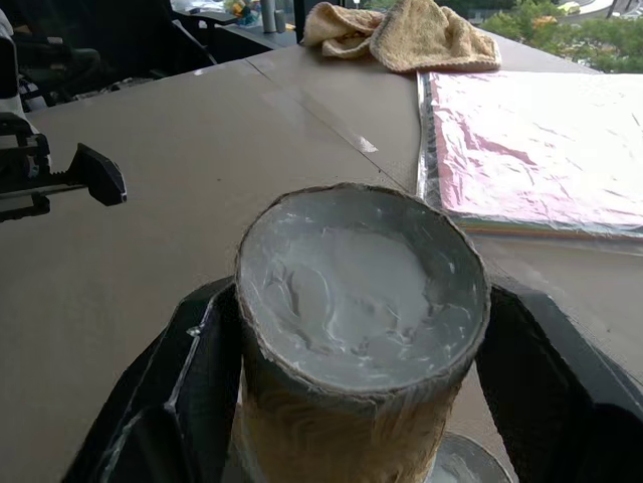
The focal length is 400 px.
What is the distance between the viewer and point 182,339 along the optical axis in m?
0.069

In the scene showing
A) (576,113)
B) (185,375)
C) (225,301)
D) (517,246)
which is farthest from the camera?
(576,113)

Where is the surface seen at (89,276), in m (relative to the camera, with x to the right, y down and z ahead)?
(-0.177, 0.025, 0.306)

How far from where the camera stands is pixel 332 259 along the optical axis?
3.38 inches

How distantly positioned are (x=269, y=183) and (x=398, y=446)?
31.3 cm

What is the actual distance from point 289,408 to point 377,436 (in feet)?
0.056

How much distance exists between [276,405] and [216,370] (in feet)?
0.043

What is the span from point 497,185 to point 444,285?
0.272 meters

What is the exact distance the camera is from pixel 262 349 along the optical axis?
0.233 feet

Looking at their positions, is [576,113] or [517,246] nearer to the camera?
[517,246]

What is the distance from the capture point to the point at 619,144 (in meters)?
0.341

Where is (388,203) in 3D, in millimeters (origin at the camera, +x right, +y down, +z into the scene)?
(17, -9, 94)

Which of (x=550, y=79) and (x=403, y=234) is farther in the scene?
(x=550, y=79)

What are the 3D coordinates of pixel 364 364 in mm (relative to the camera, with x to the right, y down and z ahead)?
(8, 21, 70)

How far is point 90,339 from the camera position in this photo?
0.873 ft

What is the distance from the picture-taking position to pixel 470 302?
0.077m

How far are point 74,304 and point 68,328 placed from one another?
0.068 feet

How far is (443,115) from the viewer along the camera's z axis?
39.8cm

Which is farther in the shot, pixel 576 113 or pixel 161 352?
pixel 576 113

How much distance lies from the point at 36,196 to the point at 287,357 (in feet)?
0.764

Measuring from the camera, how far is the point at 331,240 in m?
0.089

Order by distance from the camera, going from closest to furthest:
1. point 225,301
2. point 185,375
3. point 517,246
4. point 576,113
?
1. point 185,375
2. point 225,301
3. point 517,246
4. point 576,113

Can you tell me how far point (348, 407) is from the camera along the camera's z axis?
0.218 feet
